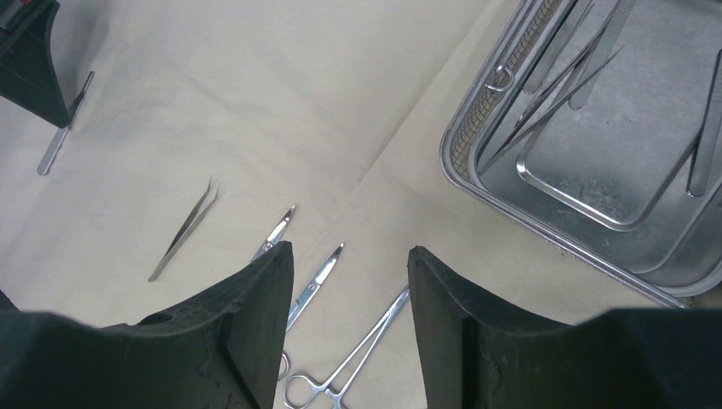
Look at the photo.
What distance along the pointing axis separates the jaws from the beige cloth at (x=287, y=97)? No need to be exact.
About 21 centimetres

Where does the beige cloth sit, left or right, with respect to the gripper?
Left

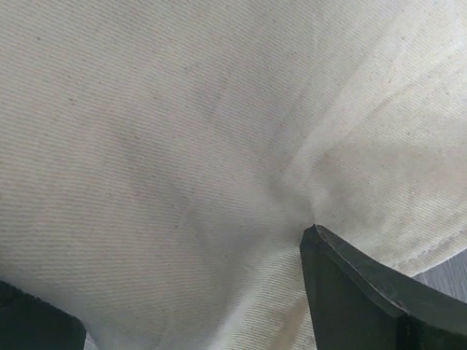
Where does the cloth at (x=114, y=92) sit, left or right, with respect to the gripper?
Left

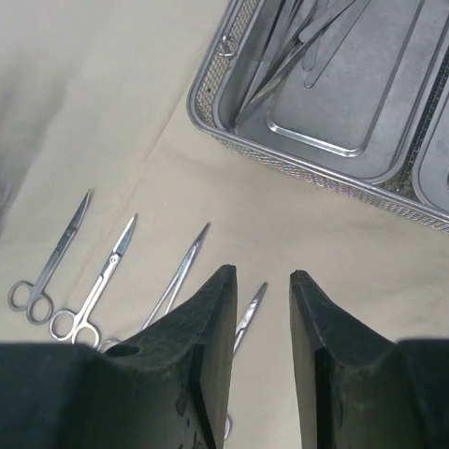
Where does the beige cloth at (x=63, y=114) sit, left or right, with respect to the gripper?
Left

